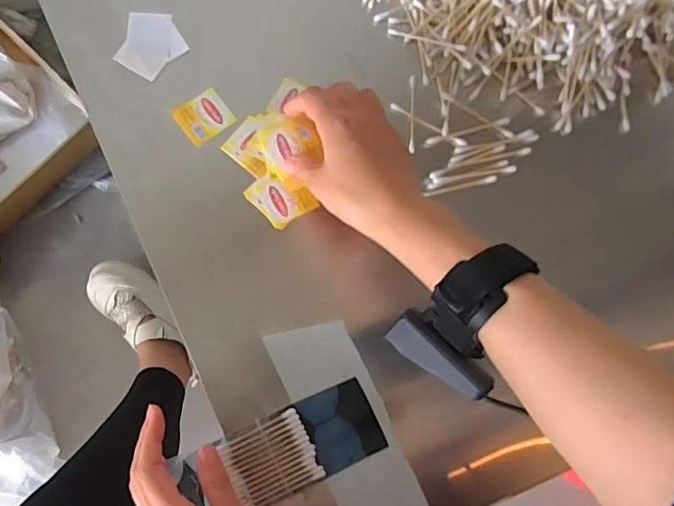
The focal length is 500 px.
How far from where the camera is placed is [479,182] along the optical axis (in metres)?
0.462

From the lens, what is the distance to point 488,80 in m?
0.478

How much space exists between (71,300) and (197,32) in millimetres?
581

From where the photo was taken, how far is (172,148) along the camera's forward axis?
0.426 m

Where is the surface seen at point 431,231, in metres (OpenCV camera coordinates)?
(0.054, -0.012, 0.323)

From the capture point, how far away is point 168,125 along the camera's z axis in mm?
429

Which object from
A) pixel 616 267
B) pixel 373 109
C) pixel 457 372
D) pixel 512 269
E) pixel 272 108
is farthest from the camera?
pixel 616 267

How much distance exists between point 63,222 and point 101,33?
0.510 metres

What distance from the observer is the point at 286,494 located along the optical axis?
0.376 metres

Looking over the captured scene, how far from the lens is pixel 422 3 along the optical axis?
1.574 feet

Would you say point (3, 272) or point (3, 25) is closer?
point (3, 272)

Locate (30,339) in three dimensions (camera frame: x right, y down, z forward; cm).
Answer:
(-52.9, 14.9, 78.6)

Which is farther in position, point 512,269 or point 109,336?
point 109,336

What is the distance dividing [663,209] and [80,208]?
988 millimetres

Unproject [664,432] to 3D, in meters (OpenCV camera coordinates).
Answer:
(0.141, 0.080, 0.244)

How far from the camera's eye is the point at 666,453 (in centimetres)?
24.1

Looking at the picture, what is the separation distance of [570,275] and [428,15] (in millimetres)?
775

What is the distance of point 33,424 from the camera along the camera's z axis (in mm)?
621

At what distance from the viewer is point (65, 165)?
0.827 m

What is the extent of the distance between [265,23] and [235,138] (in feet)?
0.357

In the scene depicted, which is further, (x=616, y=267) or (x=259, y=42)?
(x=616, y=267)

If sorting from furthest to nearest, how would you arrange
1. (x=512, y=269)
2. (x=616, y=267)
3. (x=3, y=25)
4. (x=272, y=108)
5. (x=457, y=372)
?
(x=616, y=267) > (x=3, y=25) > (x=272, y=108) > (x=457, y=372) > (x=512, y=269)

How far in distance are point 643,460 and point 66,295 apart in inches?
33.16
